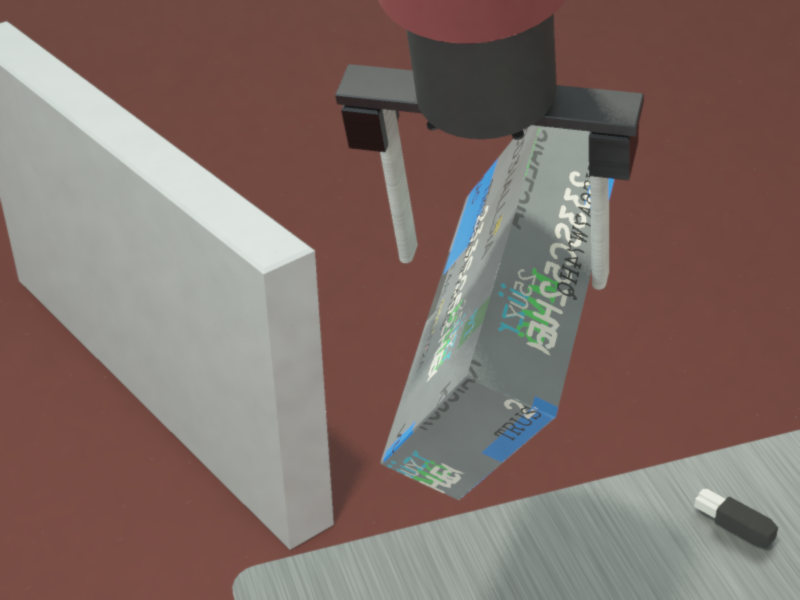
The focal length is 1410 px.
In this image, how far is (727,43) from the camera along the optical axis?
288.3cm

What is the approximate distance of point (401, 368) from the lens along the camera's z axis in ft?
6.790

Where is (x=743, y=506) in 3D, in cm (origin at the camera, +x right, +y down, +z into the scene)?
(20.3, 12.2, 83.4)

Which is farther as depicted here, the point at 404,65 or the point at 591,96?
the point at 404,65

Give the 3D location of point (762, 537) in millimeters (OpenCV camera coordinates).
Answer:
(211, 138, 819)

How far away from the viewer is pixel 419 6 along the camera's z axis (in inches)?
19.10

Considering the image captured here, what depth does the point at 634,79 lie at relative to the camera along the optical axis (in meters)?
2.767

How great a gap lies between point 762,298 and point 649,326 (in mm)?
196

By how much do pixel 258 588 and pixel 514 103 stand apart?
0.388 meters

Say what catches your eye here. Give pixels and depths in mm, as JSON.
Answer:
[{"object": "box", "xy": [500, 316], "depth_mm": 588}]

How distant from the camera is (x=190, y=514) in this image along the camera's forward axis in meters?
1.839

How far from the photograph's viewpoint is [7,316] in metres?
2.191

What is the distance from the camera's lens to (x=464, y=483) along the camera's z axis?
0.636 metres

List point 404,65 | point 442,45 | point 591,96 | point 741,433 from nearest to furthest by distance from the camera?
point 442,45, point 591,96, point 741,433, point 404,65

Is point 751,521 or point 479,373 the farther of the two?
point 751,521

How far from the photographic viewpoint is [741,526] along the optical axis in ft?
2.710

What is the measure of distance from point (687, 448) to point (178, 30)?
156.9 cm

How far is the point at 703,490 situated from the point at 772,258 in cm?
149.7
